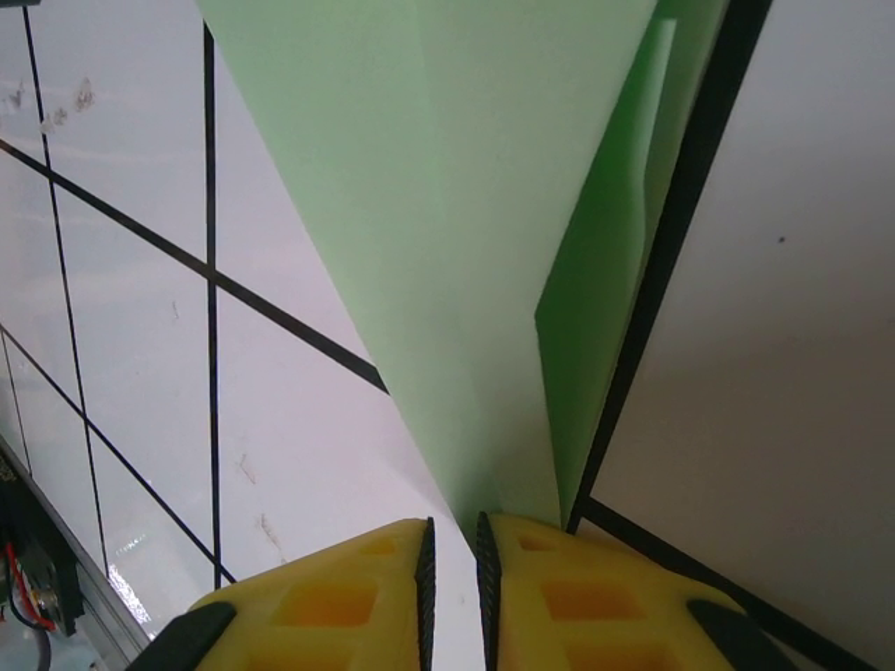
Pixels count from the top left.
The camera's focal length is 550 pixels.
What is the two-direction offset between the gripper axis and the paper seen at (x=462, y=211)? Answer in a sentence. Adjust 0.0 cm right and 5.3 cm up.
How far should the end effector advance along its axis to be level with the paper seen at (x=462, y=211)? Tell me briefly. Roughly 1.2 cm.
